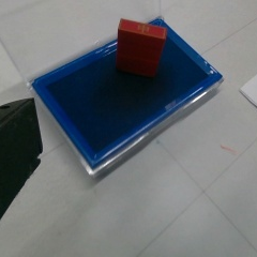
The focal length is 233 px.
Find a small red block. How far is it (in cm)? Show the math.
Location: (140, 48)
Edge pixels: (117, 44), (161, 53)
Apparent span = sqrt((161 - 117)^2 + (53 - 44)^2) = 45 px
Physical span: about 3.2 cm
Distance from the camera = focal length * physical span / apparent span = 233 * 3.2 / 45 = 16.6 cm
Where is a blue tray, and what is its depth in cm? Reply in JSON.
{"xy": [126, 113], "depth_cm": 17.3}
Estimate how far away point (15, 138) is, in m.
0.074
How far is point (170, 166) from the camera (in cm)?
17.6
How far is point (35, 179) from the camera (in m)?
0.160
